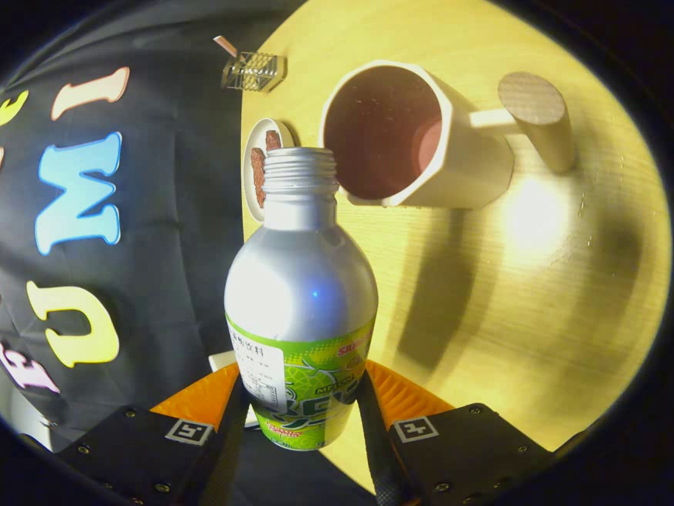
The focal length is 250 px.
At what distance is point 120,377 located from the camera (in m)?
0.463

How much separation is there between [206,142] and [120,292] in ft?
1.780

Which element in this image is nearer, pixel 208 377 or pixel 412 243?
pixel 208 377

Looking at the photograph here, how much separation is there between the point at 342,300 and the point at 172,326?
0.704 metres

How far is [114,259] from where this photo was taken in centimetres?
47.8

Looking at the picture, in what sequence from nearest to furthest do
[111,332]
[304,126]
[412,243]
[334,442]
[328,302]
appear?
[328,302], [412,243], [304,126], [334,442], [111,332]

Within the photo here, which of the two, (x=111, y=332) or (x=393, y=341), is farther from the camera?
(x=111, y=332)

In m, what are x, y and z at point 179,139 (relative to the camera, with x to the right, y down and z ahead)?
(-0.428, -0.379, 0.547)

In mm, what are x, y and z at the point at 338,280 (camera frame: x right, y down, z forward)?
(0, 11, 85)

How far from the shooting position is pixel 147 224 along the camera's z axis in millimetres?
528

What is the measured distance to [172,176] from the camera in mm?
554

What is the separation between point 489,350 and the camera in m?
0.178

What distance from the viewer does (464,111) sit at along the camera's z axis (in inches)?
3.03

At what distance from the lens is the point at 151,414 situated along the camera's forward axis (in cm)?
5.7

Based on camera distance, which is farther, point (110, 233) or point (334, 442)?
point (110, 233)

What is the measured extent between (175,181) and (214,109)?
11.48 inches

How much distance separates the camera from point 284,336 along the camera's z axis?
0.079 metres

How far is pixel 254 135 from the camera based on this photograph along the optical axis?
43.0 cm

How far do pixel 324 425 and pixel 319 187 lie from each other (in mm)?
135

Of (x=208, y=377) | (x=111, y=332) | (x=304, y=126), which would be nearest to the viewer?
(x=208, y=377)

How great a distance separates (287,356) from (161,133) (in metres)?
0.772

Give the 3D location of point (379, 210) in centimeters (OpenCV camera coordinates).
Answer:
(4.5, -5.1, 25.8)

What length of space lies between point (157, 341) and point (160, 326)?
5.9 cm
